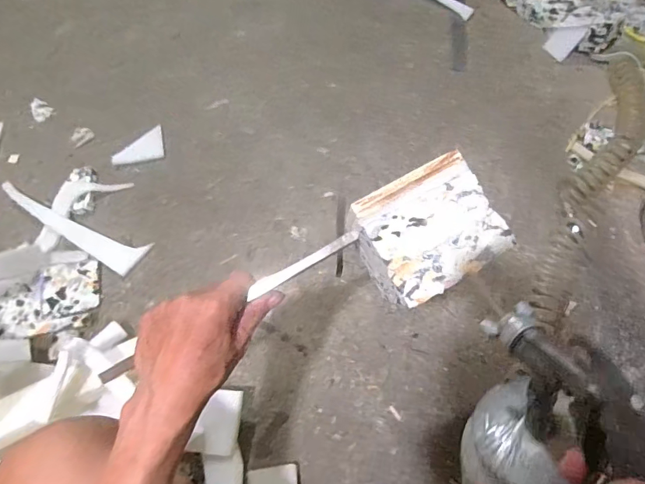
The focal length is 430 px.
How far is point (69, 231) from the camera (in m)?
0.790
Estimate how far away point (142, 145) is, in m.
0.892
